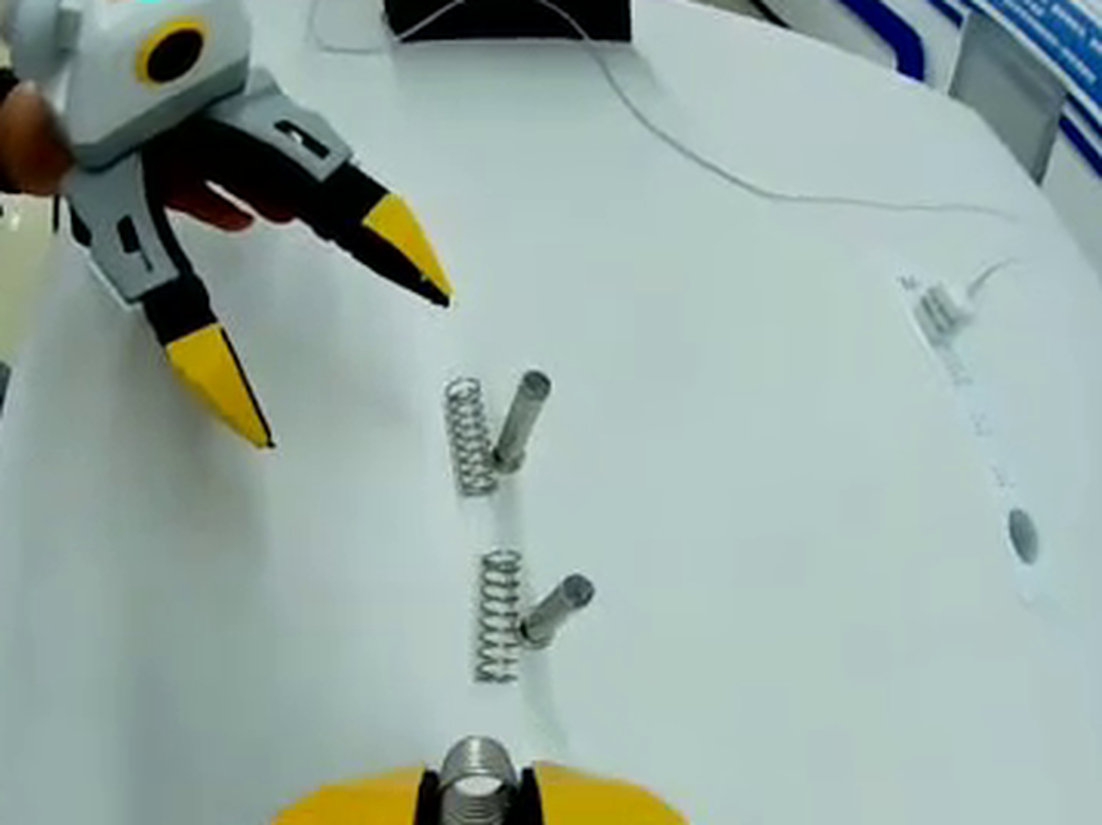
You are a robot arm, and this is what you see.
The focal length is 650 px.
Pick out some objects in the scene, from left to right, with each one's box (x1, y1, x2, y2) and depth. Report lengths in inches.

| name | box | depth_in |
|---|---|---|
| metal rod | [493, 369, 551, 474] | 9.2 |
| metal rod | [520, 576, 594, 650] | 9.1 |

